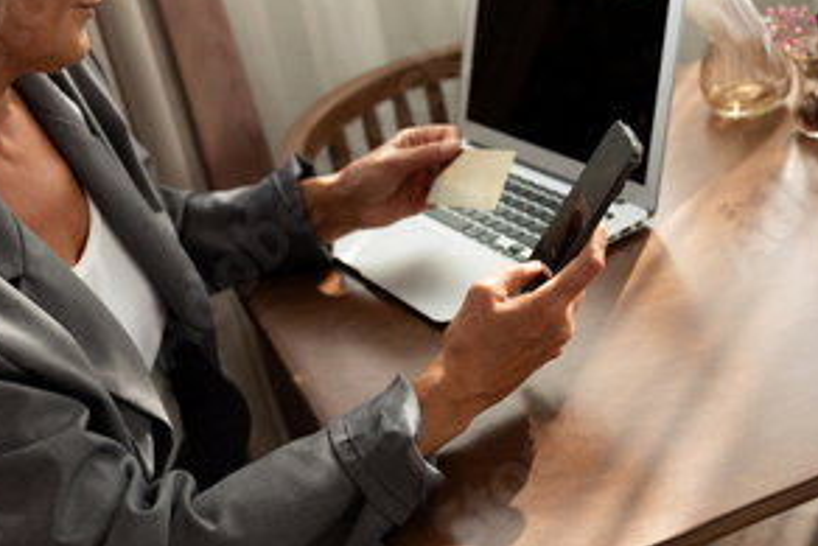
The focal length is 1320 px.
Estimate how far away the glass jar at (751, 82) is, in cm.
163.9
